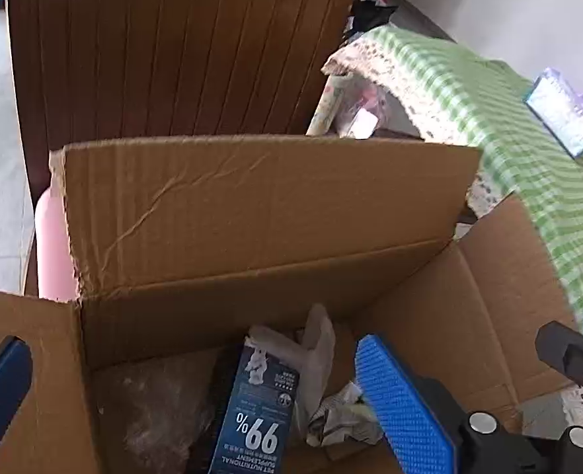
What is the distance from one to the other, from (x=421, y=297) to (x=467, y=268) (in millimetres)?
63

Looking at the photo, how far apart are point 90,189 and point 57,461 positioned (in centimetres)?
12.6

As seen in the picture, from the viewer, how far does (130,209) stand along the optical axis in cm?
18.4

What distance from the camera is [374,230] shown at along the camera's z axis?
27.8cm

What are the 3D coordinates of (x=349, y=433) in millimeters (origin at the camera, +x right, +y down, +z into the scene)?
(71, 202, 391)

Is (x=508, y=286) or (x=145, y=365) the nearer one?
(x=508, y=286)

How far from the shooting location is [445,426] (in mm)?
75

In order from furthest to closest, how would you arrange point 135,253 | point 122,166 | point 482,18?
point 482,18 → point 135,253 → point 122,166

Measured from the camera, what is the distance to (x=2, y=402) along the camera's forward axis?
0.247 feet

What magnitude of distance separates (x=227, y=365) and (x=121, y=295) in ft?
0.571

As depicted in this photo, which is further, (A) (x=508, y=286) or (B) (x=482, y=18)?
(B) (x=482, y=18)

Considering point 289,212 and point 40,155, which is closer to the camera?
point 289,212

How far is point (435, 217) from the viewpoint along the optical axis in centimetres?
30.9

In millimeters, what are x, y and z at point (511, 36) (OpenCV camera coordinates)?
(1912, -1551, 2686)

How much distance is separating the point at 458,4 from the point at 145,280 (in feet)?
12.736

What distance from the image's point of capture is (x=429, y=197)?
0.960ft

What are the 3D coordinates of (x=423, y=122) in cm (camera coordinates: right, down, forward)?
(12.7, -10.2, 35.6)

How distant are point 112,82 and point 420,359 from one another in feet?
1.390

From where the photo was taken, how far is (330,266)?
0.274m

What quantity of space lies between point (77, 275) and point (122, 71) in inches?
11.03

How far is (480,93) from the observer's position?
0.354 metres

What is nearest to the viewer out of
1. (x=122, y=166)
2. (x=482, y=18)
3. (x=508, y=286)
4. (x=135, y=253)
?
(x=122, y=166)

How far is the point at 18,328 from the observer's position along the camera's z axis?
0.496 feet
